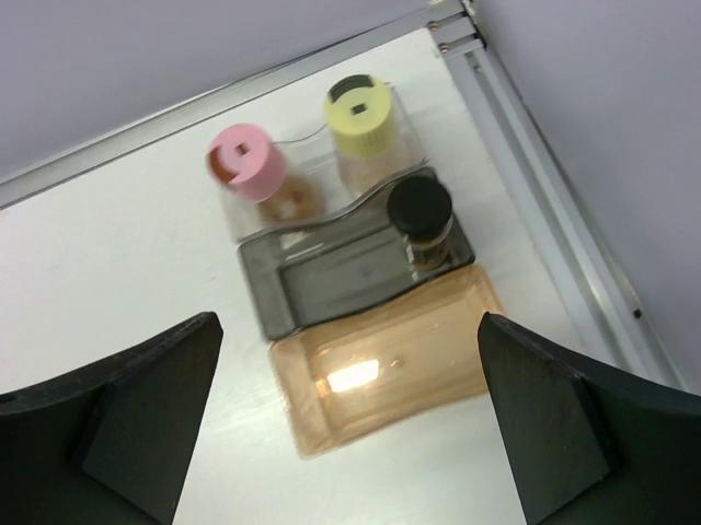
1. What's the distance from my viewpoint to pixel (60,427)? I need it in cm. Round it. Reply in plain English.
Pixel (60,427) is at a depth of 7 cm.
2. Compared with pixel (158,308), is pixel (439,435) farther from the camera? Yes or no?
No.
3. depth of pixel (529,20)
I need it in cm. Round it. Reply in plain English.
The z-distance from the camera to pixel (529,20) is 37 cm.
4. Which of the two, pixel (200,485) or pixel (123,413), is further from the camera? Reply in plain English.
Between pixel (123,413) and pixel (200,485), the one that lies farther from the camera is pixel (200,485).
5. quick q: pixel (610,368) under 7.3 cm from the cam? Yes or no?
No.
